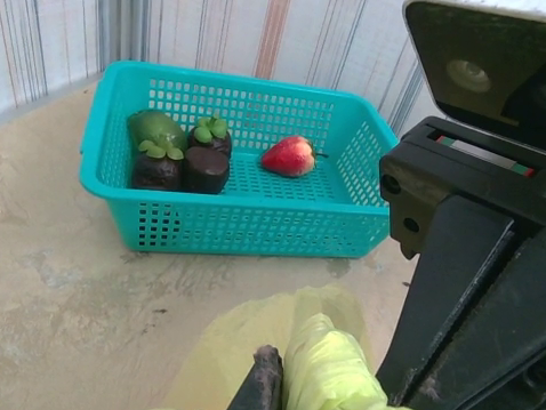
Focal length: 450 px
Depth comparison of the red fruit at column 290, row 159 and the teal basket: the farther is the red fruit.
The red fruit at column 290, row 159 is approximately 7.1 cm in width.
